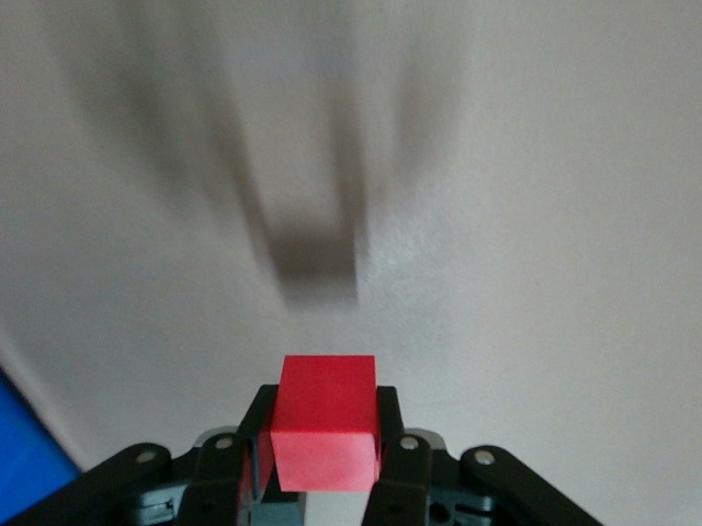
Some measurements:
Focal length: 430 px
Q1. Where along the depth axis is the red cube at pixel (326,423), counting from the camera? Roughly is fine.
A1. 13 cm, roughly.

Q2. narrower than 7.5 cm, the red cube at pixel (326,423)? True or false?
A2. true

